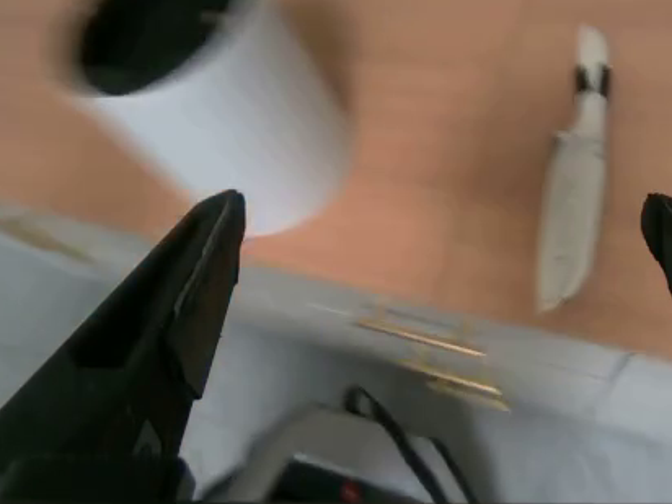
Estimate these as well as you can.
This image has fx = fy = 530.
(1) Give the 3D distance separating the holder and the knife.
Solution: 301 mm
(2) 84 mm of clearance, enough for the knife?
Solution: Yes
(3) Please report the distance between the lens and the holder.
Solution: 339 mm
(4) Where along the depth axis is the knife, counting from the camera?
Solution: 459 mm
